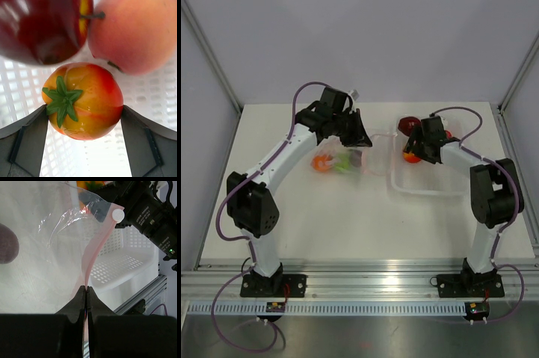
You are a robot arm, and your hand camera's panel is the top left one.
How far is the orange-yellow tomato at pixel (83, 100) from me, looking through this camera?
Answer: approximately 11.1 cm
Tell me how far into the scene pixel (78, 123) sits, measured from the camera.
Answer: approximately 11.2 cm
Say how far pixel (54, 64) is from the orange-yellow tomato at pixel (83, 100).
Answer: approximately 3.5 cm
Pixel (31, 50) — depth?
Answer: approximately 8.7 cm
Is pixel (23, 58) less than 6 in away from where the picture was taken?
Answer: yes
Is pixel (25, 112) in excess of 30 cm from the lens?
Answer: no
